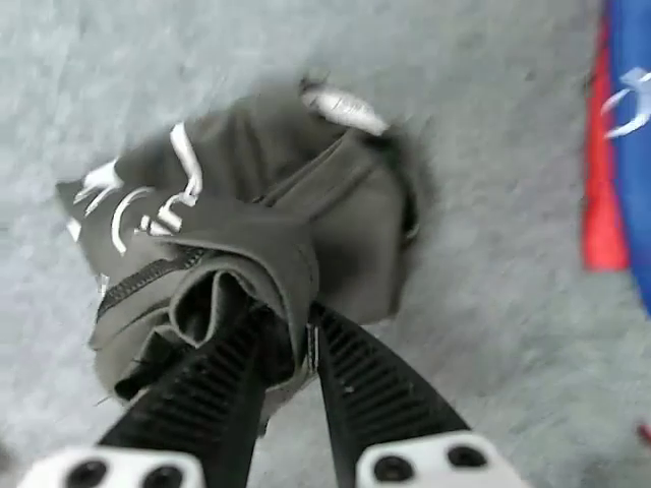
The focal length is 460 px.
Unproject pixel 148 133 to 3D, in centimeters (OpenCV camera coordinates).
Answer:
(-8.4, -5.3, 23.5)

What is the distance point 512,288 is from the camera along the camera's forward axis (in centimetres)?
25.8

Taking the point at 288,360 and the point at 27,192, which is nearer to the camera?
the point at 288,360

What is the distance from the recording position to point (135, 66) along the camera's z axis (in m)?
0.23

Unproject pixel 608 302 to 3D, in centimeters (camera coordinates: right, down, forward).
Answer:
(16.6, 3.6, 26.1)

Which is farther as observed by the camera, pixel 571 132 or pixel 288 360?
pixel 571 132

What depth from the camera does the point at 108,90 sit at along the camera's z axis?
23.1 centimetres

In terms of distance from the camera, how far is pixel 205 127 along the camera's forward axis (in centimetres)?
21.1

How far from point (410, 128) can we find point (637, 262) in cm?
12.5

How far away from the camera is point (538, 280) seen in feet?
0.84

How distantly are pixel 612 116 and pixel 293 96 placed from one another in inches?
5.64

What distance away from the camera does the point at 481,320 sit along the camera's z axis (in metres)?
0.26

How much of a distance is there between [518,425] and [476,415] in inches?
1.04

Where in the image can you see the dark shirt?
[346,214]

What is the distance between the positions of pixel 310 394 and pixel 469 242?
124 millimetres

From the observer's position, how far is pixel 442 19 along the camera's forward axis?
0.750 feet

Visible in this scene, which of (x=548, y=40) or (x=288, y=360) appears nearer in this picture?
(x=288, y=360)

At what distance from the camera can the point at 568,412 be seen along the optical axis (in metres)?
0.27
